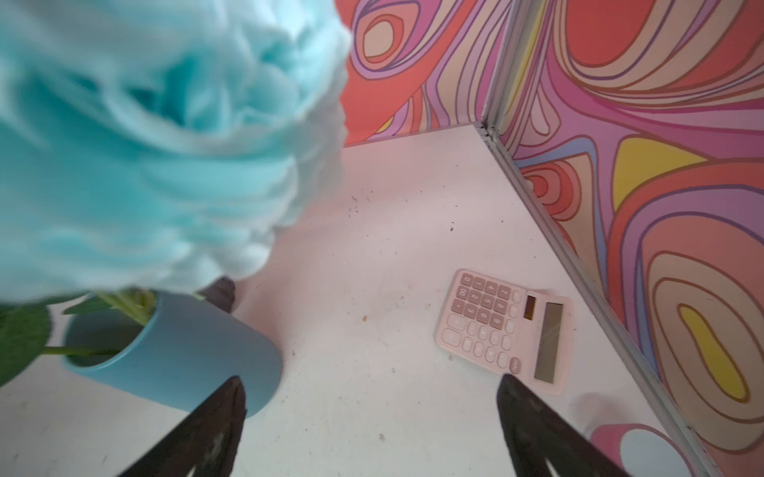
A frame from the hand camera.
1. Sideways adjustment for the pink plastic calculator @ [509, 330] in cm?
17.9 to the right
2. If the gripper moves 40 cm in the direction it points, is it still short of the pink plastic calculator @ [509, 330], or not? Reply YES or NO.
NO.
